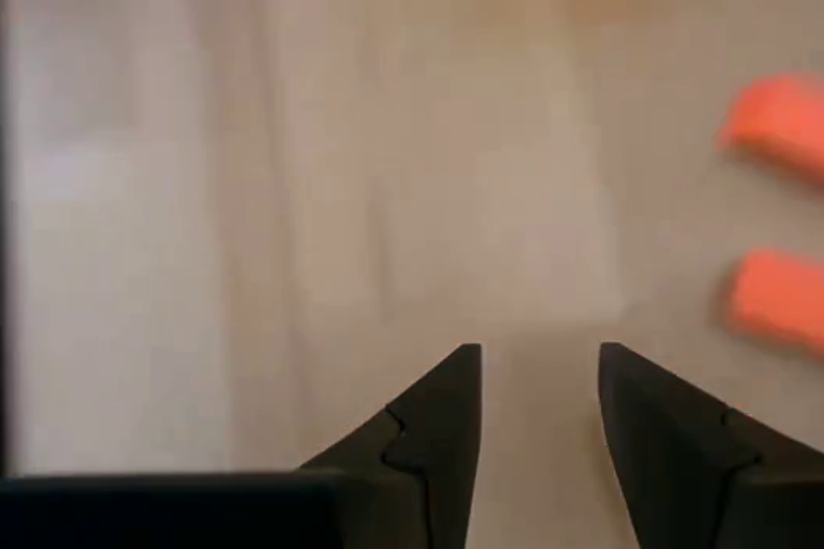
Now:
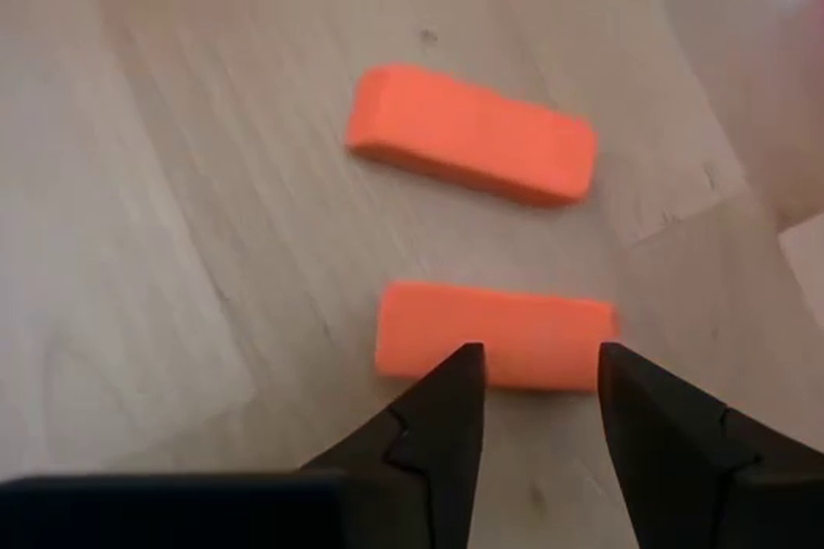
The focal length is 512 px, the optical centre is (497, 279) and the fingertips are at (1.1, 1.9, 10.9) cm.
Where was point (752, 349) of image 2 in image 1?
out of view
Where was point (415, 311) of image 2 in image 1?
[772, 275]
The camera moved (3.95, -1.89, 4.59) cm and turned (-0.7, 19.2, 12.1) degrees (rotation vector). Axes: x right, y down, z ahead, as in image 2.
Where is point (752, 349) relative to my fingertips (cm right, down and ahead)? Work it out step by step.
Same point in image 1: out of view, so can't triangulate
Depth by eye ≈ 13.4 cm
Right of the camera = (x - centre x) · depth / focal length = (752 - 497) · 13.4 / 512 = 6.7 cm
Down from the camera = (y - centre y) · depth / focal length = (349 - 279) · 13.4 / 512 = 1.8 cm
From the fingertips = (right, down, depth) - fingertips = (6.7, 1.8, 13.4) - (1.1, 1.9, 10.9) = (5.6, -0.1, 2.5) cm
Would closing now pinch that exact spot? no
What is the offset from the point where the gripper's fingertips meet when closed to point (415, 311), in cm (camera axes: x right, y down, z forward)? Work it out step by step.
Same point in image 1: (772, 275)
Lens distortion: small
Without the rotation = (772, 275) rotated by (0.7, -19.2, -12.1) degrees = (573, 235)
Disparity in x = 573 - 415 = 158 px
Pixels from centre = 573 - 497 = 76 px
Depth = (focal length · move right - pixels from centre · move ahead) / disparity = (512 · 3.95 - 76 · 4.59) / 158 = (2022.4 - 348.84) / 158 = 1673.56 / 158 = 10.6 cm
Right of the camera = (x - centre x) · depth / focal length = (415 - 497) · 10.6 / 512 = -1.7 cm
Down from the camera = (y - centre y) · depth / focal length = (311 - 279) · 10.6 / 512 = 0.7 cm
From the fingertips = (right, down, depth) - fingertips = (-1.7, 0.7, 10.6) - (1.1, 1.9, 10.9) = (-2.8, -1.2, -0.3) cm
Would closing now pinch that exact spot? maybe
